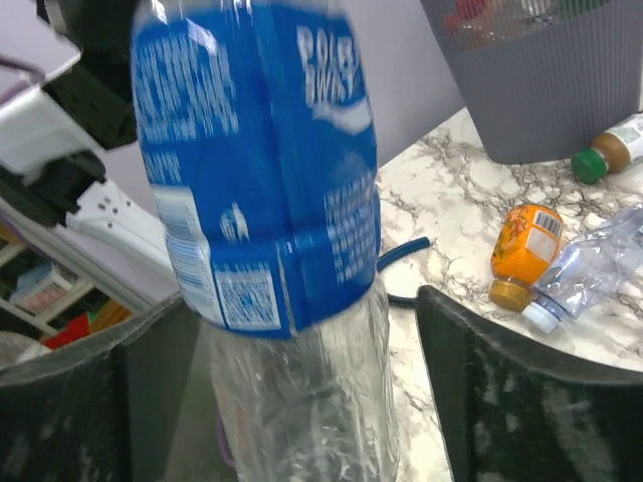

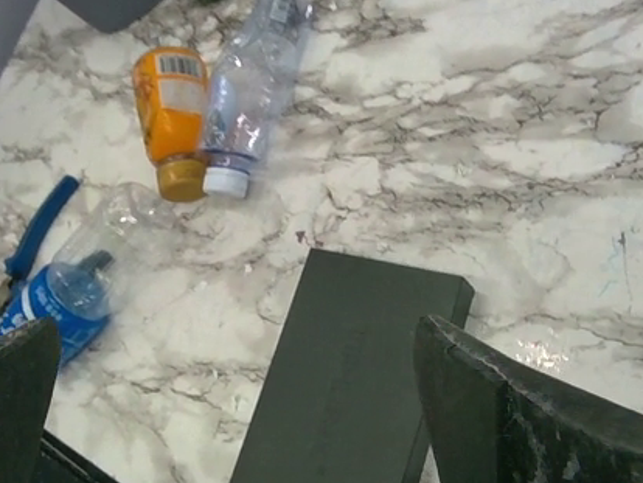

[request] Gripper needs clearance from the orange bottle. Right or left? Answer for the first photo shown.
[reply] Left.
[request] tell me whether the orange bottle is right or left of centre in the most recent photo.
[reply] Left.
